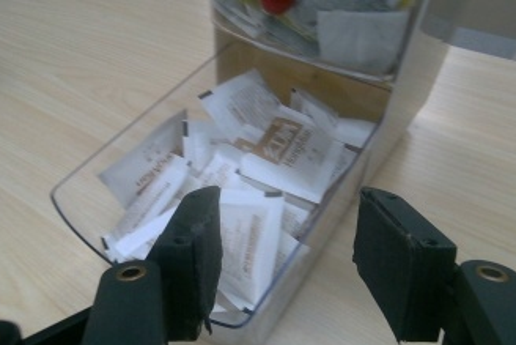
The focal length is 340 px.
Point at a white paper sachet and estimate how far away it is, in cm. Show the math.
Location: (291, 161)
Edges: (261, 140), (333, 169)
Apparent span = sqrt((333 - 261)**2 + (169 - 140)**2) = 78 px
Real span ~ 4.6 cm
Distance = focal length * real span / apparent span = 340 * 4.6 / 78 = 20.1 cm
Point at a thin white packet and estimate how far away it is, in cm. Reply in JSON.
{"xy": [239, 104], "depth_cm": 22.7}
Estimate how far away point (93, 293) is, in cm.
19.7
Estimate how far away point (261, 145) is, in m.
0.200
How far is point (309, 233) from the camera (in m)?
0.177
